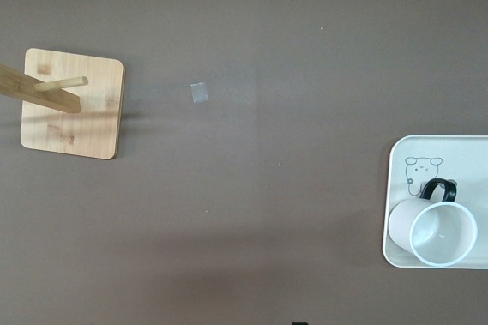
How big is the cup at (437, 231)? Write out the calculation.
Real size ≈ 11.1 cm
Edge pixels: (413, 198), (459, 260)
Size in the image = √((459 − 413)² + (260 − 198)²) = 77 px
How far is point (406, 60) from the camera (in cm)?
52.2
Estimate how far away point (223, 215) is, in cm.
56.6
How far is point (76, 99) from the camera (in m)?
0.536
